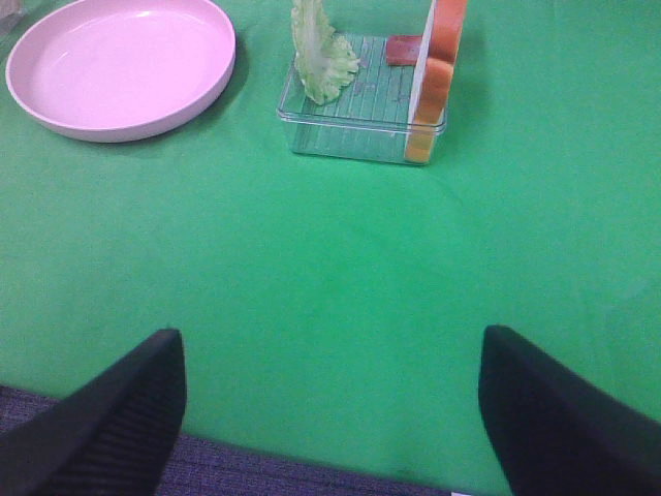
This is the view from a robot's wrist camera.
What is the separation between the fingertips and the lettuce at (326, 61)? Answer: Around 407mm.
